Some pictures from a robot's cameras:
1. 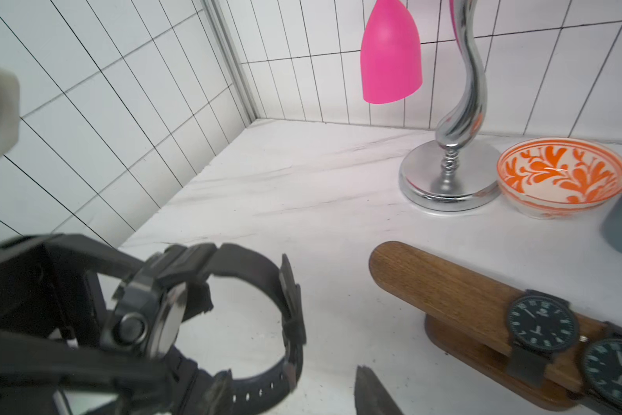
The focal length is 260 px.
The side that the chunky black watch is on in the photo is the right.
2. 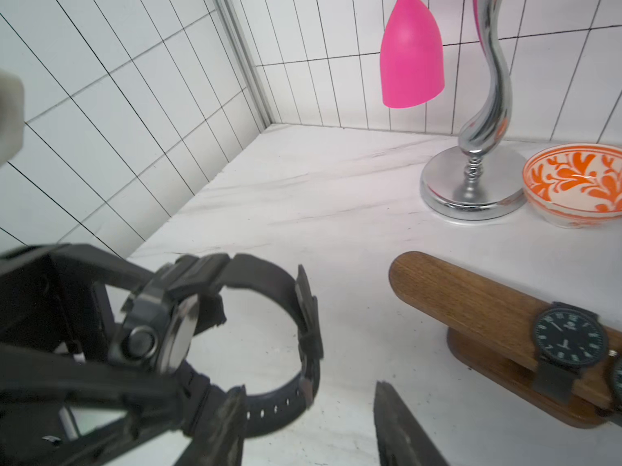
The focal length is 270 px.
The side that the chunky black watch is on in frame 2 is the right.
